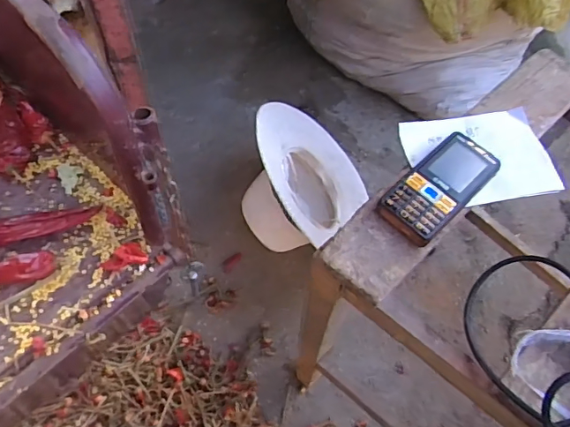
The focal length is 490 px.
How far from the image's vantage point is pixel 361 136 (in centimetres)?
105.8

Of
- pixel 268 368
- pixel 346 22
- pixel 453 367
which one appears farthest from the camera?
pixel 346 22

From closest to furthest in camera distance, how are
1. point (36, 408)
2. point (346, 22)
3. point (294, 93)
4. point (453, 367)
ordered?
point (453, 367)
point (36, 408)
point (346, 22)
point (294, 93)

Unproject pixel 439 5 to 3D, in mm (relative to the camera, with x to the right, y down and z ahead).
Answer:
(250, -335, 798)

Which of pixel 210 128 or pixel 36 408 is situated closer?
pixel 36 408

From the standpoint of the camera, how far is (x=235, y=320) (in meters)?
0.865

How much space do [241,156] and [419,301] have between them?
17.44 inches

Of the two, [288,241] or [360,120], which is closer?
[288,241]

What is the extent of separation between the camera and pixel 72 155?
52.7 cm

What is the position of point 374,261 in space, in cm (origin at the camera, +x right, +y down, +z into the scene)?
(7.9, 4.2, 43.3)

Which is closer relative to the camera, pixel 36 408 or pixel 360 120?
pixel 36 408

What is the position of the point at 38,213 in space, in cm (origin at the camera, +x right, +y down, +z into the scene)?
(-24.1, 0.0, 48.2)

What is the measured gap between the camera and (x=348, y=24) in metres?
1.000

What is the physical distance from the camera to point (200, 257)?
37.29 inches

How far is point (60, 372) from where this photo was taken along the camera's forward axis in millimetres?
671

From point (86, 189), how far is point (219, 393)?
1.308ft

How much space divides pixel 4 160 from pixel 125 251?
170 mm

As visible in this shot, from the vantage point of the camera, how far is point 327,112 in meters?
1.092

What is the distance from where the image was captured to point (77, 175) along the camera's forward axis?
1.679 feet

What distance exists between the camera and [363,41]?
1.079 metres

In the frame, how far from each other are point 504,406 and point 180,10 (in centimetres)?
122.7

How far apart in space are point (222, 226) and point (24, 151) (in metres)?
0.480

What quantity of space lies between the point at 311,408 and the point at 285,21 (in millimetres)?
908
